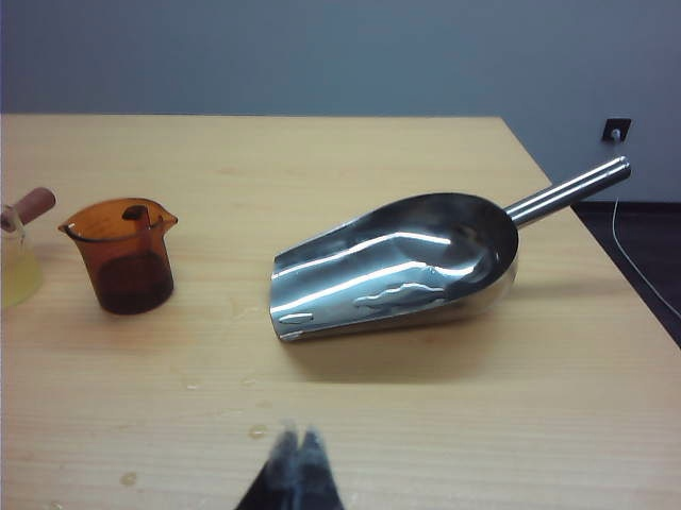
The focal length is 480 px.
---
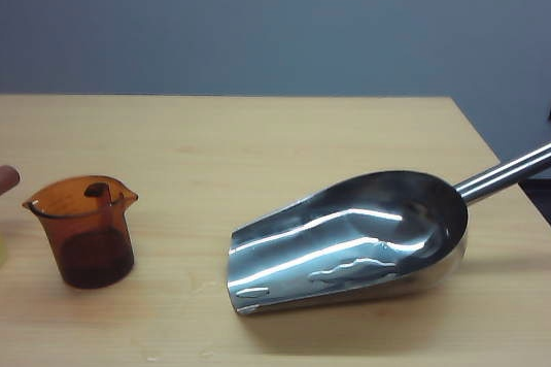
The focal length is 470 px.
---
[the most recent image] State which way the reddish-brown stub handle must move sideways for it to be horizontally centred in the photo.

right

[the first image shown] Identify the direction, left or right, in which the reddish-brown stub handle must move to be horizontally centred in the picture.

right

